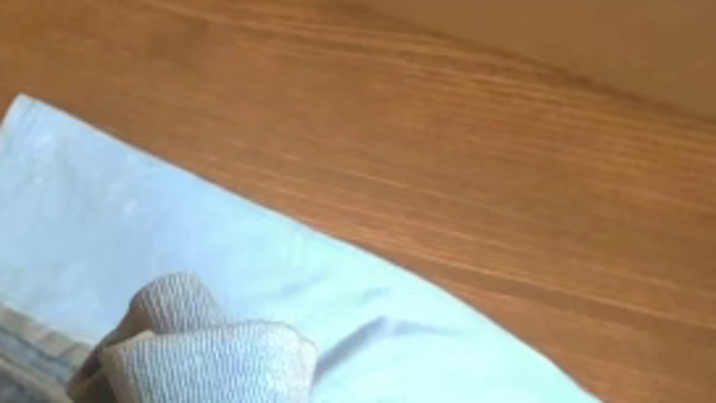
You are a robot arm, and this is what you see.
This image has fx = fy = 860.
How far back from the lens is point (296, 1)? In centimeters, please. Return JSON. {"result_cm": 56.4}
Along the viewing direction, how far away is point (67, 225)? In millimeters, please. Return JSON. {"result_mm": 457}
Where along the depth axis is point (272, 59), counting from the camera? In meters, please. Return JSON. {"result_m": 0.543}
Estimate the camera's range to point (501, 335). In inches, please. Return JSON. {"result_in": 21.0}
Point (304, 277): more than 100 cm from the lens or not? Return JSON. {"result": false}
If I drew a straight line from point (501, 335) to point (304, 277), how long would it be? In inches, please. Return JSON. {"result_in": 5.0}
